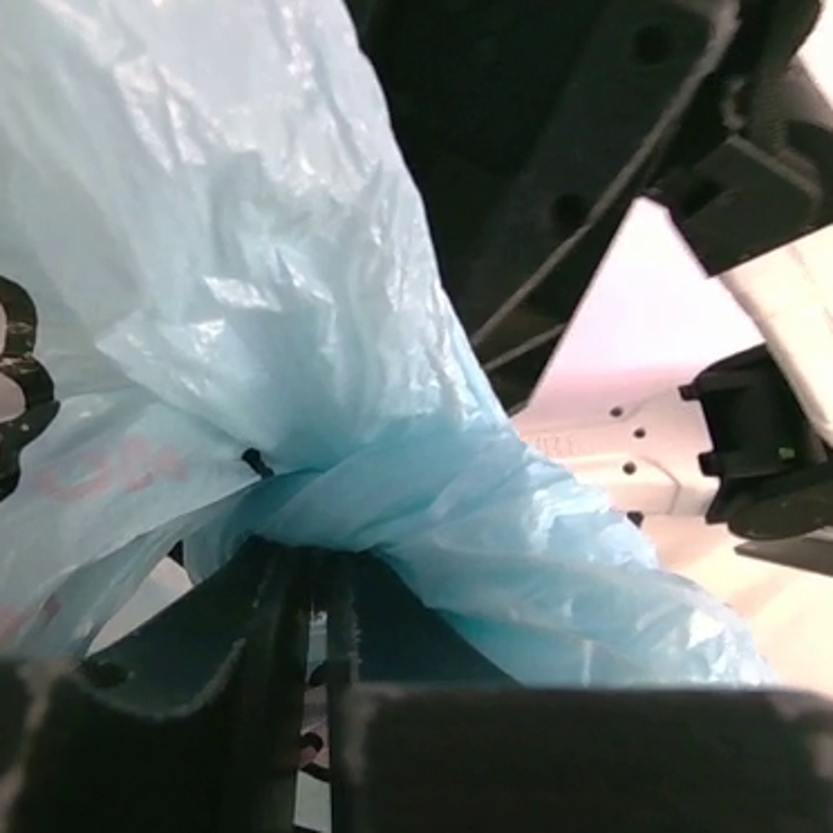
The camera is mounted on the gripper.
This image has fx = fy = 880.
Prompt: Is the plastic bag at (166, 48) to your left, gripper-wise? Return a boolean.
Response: True

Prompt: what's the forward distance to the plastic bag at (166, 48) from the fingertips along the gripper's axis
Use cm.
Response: Roughly 2.5 cm.

